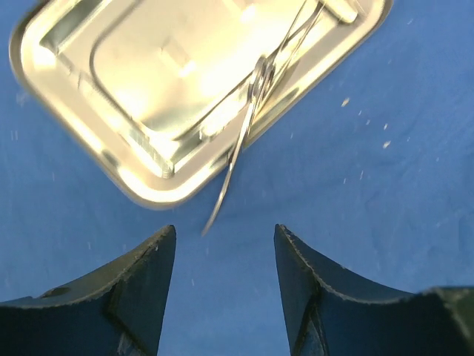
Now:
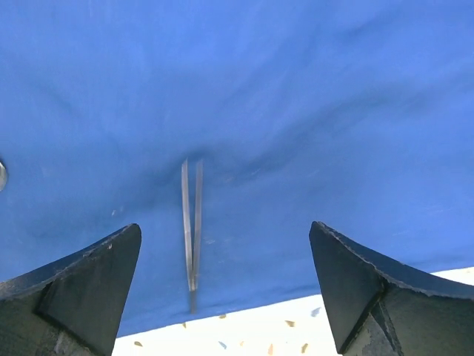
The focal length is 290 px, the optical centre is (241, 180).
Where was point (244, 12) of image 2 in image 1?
[383, 230]
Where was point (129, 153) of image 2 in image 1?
out of view
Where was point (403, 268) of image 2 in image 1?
on the gripper
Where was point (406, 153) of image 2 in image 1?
out of view
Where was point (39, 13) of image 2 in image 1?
[217, 308]
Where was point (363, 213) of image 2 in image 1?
out of view
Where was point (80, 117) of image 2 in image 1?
out of view
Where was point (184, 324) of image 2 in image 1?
out of view
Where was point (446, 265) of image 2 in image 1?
out of view
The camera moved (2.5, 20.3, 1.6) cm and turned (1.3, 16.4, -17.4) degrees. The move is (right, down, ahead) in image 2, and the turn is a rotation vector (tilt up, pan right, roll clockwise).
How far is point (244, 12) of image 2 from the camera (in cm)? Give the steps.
In image 1: (383, 230)
Lens distortion: small
With the camera's turn undone = (383, 230) rotated by (-1.3, -16.4, 17.4) degrees = (272, 258)
Shift in y = 258 − 12 = 246 px
Pixels from centre = 258 − 180 = 78 px
Depth = (focal length × move down − pixels from centre × move ahead) / shift = (290 × 20.3 − 78 × 1.6) / 246 = (5887 − 124.8) / 246 = 5762.2 / 246 = 23.4 cm
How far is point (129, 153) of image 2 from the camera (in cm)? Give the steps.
In image 1: out of view, so can't triangulate
Estimated depth ≈ 21.7 cm
